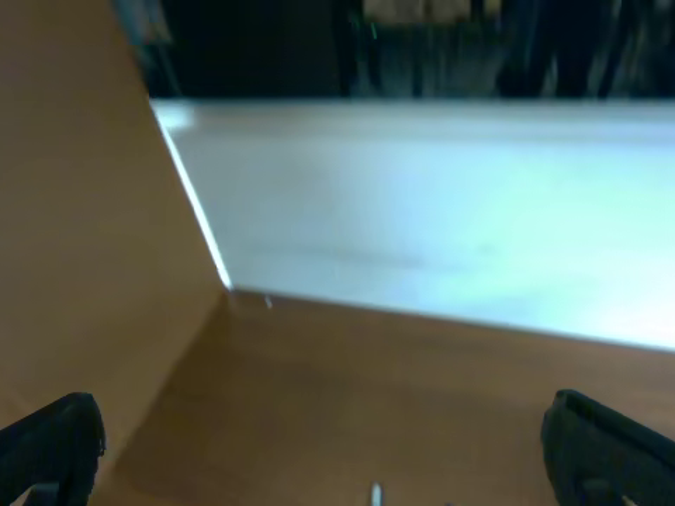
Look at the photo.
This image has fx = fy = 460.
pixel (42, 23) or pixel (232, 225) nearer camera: Pixel (42, 23)
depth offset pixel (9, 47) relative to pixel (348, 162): -197 mm
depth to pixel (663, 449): 67 mm
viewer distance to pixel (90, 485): 92 mm
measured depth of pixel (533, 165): 615 mm
